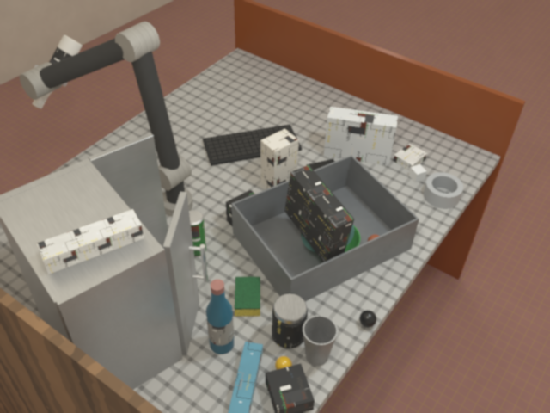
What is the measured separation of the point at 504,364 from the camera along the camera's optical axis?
2.17 meters

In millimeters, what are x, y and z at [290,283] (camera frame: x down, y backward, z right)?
(186, -1485, 36)

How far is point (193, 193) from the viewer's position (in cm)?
184.5

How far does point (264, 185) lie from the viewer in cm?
187.5

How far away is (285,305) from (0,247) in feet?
2.72

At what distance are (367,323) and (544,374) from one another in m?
1.02

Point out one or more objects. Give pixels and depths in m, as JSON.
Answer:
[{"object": "box", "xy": [410, 157], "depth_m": 1.940}, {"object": "jar", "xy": [289, 321], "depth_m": 1.391}]

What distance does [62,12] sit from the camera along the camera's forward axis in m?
3.42

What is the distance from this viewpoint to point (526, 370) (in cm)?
215.8

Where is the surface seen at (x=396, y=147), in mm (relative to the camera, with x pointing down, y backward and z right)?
(-193, -2014, 399)

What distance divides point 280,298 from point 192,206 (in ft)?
1.61

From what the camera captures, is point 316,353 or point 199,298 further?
point 199,298

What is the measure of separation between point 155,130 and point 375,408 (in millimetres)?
1173

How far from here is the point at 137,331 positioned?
127.1 centimetres

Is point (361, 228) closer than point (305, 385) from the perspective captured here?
No

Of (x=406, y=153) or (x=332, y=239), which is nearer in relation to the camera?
(x=332, y=239)

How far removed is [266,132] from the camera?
6.677ft

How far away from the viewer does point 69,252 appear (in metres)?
1.11
